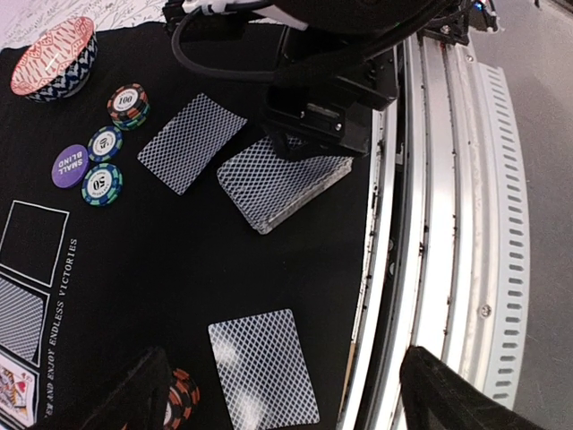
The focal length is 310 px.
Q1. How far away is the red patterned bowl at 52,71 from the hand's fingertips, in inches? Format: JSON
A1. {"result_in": 16.1}

